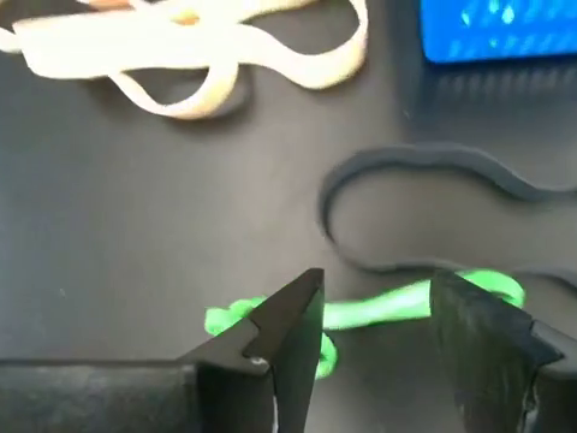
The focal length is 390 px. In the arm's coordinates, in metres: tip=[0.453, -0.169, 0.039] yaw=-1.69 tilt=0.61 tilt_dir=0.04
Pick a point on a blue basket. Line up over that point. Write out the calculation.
Blue basket: pixel (474, 29)
Spot straight below the gripper: (380, 297)
Offset right in the picture: about 0.037 m
Offset up in the picture: about 0.094 m
Picture right, in the arm's axes = (cos(yaw), sin(yaw)) = (cos(-1.69), sin(-1.69)) = (-0.119, -0.993)
Picture up, in the arm's axes = (-sin(yaw), cos(yaw)) = (0.993, -0.119)
Move = offset right * picture right + offset up * picture up = 0.037 * (-0.119, -0.993) + 0.094 * (0.993, -0.119) = (0.089, -0.048) m
Target = tip + move = (0.453, -0.169) + (0.089, -0.048) = (0.542, -0.217) m
Distance to move = sqrt(0.089^2 + (-0.048)^2) = 0.101 m
Already lined up (within 0.02 m)? 0.101 >= 0.02, so no
